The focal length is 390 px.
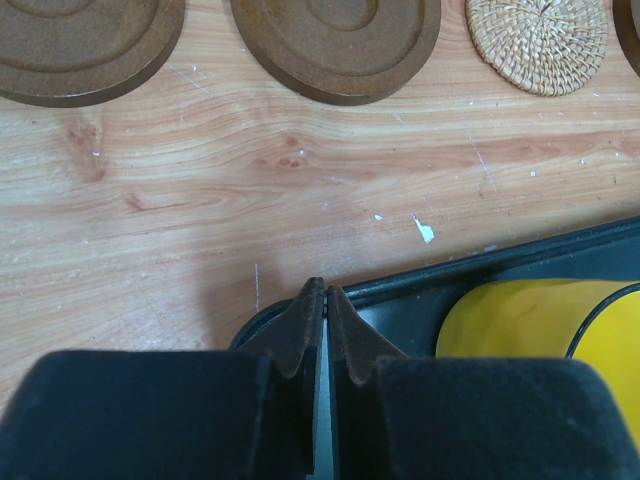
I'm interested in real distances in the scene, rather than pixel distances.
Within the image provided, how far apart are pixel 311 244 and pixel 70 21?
0.140 m

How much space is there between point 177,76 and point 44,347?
0.431 ft

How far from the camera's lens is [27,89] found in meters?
0.155

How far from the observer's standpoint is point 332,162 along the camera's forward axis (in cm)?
19.8

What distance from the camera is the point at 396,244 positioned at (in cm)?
20.5

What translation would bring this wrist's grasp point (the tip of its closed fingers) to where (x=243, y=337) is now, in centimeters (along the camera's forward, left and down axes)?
(2.5, 3.6, 2.3)

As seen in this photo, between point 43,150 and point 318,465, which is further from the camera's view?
point 318,465

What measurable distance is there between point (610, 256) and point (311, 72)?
8.31 inches

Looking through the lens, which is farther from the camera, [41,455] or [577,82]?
[577,82]

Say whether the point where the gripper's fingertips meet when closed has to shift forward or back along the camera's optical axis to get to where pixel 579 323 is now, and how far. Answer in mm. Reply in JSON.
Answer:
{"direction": "back", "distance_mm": 20}

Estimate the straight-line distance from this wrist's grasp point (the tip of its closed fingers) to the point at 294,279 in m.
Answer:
0.043

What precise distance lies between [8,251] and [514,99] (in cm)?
26.8

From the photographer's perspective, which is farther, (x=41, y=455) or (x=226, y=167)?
(x=226, y=167)

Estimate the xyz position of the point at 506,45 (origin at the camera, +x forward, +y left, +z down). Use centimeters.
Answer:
(22.3, -10.4, -11.4)

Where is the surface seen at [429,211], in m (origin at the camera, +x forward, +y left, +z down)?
(0.211, -0.056, -0.017)

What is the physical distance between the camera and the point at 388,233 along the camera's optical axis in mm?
204

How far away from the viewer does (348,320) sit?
10.3cm

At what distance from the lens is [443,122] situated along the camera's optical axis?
0.216 metres

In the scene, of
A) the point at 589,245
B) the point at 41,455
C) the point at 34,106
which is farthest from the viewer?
the point at 589,245

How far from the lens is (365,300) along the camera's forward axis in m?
0.191

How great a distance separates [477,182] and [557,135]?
2.63 inches

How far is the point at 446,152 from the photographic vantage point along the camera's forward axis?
0.216 metres

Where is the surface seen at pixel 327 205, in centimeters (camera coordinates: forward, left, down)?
(19.6, -0.1, -1.9)

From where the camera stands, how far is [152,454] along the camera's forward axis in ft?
0.095

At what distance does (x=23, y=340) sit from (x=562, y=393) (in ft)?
0.635

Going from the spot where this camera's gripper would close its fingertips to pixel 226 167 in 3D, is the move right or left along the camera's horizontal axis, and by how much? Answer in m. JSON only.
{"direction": "left", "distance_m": 0.046}

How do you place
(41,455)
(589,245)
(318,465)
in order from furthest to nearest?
(589,245), (318,465), (41,455)
